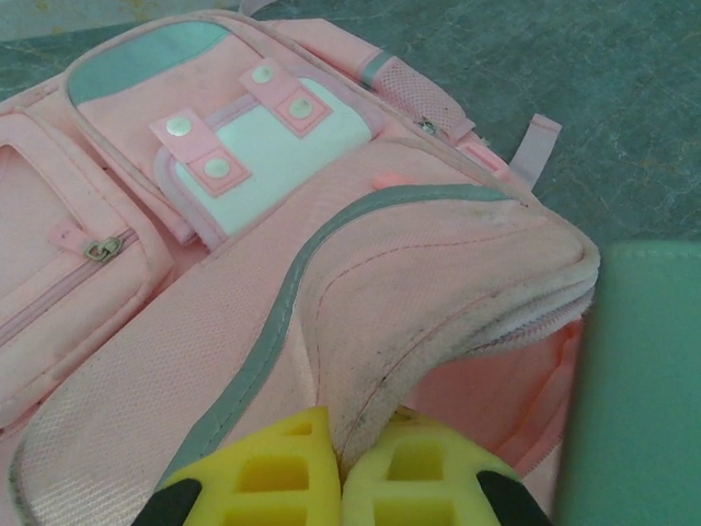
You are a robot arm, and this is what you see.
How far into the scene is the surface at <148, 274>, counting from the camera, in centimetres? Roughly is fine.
20 cm

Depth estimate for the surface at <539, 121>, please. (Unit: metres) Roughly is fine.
0.38 m

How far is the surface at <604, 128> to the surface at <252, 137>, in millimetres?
324 mm

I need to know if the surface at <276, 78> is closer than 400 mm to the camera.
Yes

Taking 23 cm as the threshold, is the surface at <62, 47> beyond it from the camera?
Yes

